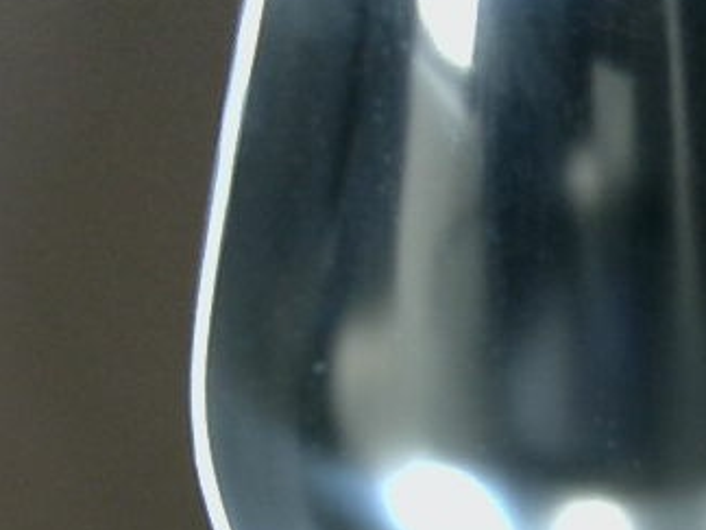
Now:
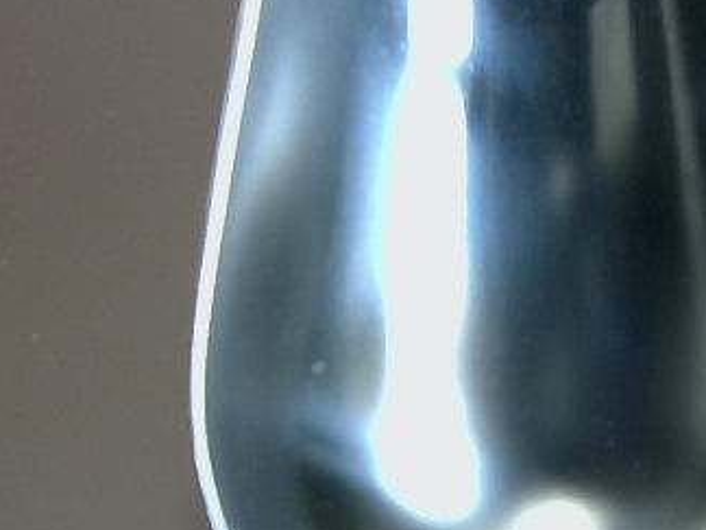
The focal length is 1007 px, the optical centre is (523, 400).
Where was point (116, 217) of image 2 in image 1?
out of view
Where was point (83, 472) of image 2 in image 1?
out of view
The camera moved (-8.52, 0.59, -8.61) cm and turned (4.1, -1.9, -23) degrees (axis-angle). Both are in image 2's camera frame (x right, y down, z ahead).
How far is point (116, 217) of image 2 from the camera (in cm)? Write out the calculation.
In image 1: out of view, so can't triangulate
Depth by eye ~ 25.8 cm
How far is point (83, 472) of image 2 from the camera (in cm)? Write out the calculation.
In image 1: out of view, so can't triangulate
Depth by eye ~ 26.4 cm
